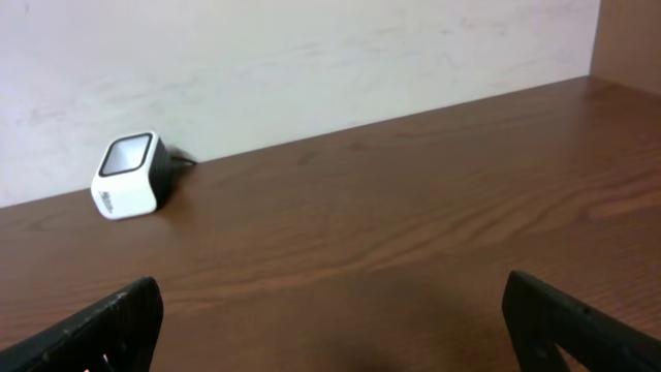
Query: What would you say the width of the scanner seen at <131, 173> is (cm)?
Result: I'd say 11.9cm.
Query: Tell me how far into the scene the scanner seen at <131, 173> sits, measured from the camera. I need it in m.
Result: It's 0.458m away.
